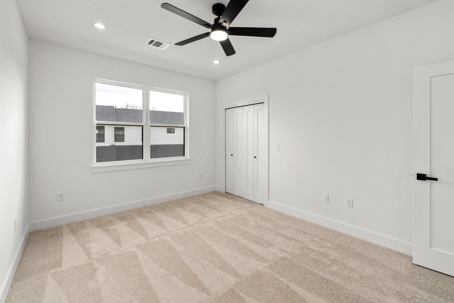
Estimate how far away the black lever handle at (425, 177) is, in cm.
187.4
